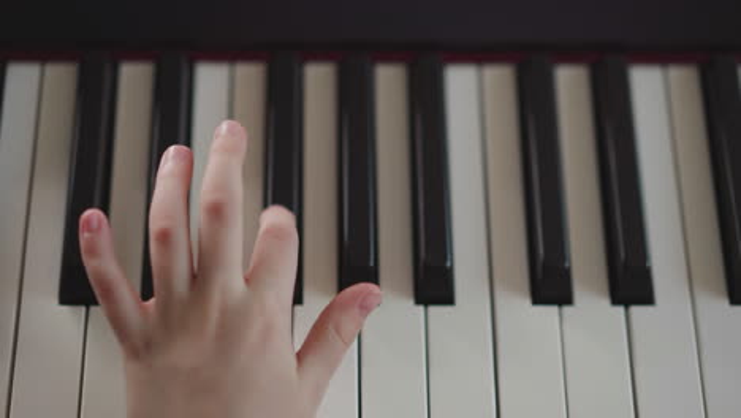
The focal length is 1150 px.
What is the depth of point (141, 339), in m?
0.344
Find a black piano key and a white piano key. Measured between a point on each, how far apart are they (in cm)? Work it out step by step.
Black piano key: pixel (87, 167), depth: about 40.7 cm
White piano key: pixel (255, 143), depth: about 41.9 cm
Gap across the image: about 5.9 cm
Depth gap = 41.9 - 40.7 = 1.2 cm
Distance = sqrt(gap across the image^2 + depth gap^2) = sqrt(5.9^2 + 1.2^2) = 6.0 cm
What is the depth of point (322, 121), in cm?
42.3
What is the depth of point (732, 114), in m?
0.424
